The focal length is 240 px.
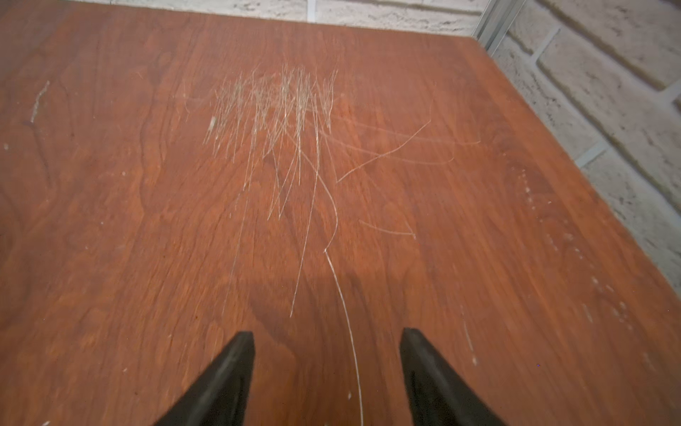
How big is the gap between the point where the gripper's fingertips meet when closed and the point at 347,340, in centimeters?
4.2

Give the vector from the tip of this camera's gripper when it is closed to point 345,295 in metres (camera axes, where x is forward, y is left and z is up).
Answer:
(0.049, -0.008, 0.003)

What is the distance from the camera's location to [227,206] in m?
0.166

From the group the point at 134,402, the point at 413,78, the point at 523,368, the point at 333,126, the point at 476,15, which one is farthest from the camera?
the point at 476,15

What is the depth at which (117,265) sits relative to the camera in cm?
14.0

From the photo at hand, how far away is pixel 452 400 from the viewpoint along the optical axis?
6.6cm

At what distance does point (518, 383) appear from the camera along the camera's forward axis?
13.2cm

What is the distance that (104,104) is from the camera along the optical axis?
0.667ft

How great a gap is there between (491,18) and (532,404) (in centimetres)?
47.1

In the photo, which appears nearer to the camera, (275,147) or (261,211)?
(261,211)

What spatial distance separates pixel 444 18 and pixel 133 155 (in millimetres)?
455

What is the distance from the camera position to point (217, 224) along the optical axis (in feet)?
0.522

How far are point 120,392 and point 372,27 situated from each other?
1.493ft

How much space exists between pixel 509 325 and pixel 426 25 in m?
0.406

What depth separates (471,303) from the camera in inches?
5.99

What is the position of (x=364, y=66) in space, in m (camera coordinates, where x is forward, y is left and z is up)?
(0.278, -0.038, 0.156)

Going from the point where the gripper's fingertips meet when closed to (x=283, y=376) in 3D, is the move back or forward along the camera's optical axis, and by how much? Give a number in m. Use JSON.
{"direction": "forward", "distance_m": 0.026}

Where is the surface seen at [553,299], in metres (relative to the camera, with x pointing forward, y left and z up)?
(0.160, -0.149, -0.056)

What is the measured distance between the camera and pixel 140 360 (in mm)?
118

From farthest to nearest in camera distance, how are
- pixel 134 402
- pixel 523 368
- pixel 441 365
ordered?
pixel 523 368 → pixel 134 402 → pixel 441 365

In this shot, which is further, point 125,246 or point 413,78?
point 413,78

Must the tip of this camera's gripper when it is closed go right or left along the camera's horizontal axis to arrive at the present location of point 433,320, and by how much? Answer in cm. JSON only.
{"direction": "right", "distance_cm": 6.1}

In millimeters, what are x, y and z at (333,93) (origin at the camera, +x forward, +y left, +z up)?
(245, -2, 112)

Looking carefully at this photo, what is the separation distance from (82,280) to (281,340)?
11.7cm

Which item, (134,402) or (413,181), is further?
(413,181)

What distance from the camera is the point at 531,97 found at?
325 mm

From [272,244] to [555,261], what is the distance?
20.5cm
